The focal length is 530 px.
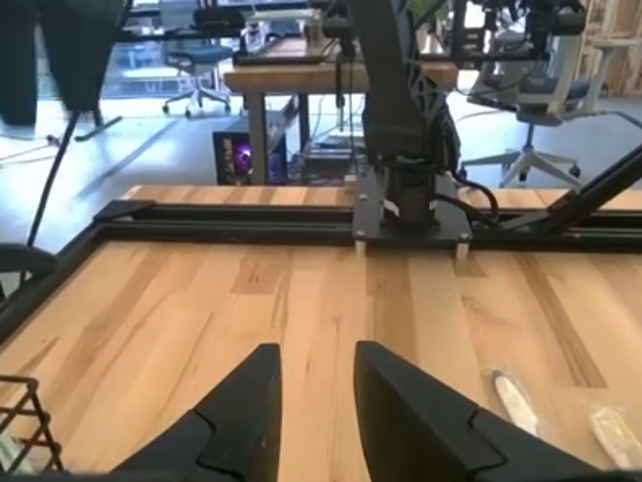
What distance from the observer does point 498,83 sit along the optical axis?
261.8 centimetres

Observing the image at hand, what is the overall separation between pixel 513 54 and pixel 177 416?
5.758ft

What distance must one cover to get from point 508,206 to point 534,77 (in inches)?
83.27

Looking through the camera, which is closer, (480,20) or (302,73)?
(302,73)

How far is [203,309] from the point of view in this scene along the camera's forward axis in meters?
0.49

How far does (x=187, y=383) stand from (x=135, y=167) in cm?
343.5

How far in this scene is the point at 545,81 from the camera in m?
2.47

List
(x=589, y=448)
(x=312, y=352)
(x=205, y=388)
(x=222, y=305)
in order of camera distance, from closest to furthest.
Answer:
(x=589, y=448) < (x=205, y=388) < (x=312, y=352) < (x=222, y=305)

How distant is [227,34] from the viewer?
12.147ft

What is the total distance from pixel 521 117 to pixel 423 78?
7.682 ft

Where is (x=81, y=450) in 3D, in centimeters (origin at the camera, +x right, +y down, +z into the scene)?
(-16.1, 14.1, 33.3)

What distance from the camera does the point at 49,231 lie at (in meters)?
2.70

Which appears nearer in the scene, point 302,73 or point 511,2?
point 302,73

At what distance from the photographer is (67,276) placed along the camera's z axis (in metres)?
0.54

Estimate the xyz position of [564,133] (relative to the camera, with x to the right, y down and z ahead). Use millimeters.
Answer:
(1568, -689, 3571)

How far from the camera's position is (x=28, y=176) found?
351.6 centimetres

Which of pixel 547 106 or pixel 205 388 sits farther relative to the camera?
pixel 547 106

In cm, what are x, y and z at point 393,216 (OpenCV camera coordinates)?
(7.9, -2.7, 59.8)

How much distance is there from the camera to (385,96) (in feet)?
1.66

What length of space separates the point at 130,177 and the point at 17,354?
3176mm

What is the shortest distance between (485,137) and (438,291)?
3.09 meters

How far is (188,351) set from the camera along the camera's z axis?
430 millimetres

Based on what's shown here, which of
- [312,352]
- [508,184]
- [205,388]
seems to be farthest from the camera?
[508,184]
